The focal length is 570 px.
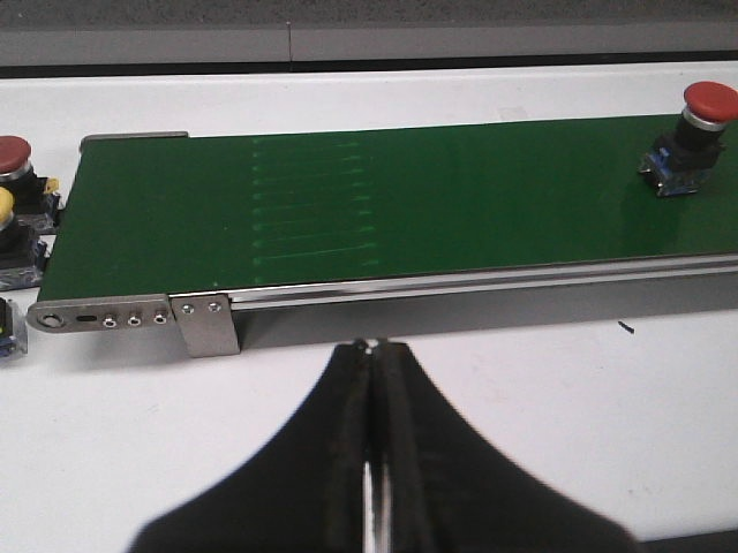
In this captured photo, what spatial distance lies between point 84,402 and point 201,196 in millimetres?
155

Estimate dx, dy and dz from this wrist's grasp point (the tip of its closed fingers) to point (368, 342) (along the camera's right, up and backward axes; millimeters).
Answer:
(-1, -33, -298)

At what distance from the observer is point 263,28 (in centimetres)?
59.1

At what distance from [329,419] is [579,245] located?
339mm

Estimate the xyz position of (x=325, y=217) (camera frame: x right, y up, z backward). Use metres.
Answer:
(-0.031, 0.025, -0.393)

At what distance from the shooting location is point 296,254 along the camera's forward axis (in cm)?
37.0

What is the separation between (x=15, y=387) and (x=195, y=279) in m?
0.15

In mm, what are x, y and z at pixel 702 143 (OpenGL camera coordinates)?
(224, 74, -387)

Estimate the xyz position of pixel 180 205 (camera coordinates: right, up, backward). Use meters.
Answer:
(-0.131, 0.033, -0.394)

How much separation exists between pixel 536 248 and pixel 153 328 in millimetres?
275

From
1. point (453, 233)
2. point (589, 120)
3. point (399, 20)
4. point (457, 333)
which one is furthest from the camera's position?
point (399, 20)

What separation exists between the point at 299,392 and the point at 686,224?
29.5 cm

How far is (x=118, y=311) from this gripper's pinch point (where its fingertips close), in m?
0.27

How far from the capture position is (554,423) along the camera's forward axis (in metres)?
0.38

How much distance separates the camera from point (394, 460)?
0.240 feet

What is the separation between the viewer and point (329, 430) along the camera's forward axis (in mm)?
78

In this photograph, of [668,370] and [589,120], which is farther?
[589,120]

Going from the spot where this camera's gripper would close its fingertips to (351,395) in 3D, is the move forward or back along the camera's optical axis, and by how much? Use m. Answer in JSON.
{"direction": "back", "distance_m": 0.028}

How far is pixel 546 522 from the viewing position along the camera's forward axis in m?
0.06

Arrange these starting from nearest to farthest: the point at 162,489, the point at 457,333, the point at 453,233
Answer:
the point at 162,489, the point at 453,233, the point at 457,333

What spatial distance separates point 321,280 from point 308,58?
0.36 meters

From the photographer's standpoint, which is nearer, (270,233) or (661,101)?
(270,233)

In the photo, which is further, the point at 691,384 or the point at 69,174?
the point at 69,174

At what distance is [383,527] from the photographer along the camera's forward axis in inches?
3.74

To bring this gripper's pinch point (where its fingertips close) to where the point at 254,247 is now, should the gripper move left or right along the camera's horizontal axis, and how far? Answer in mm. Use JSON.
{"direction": "left", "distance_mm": 75}

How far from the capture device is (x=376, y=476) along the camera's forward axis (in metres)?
0.10

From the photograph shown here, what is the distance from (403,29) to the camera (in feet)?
2.00
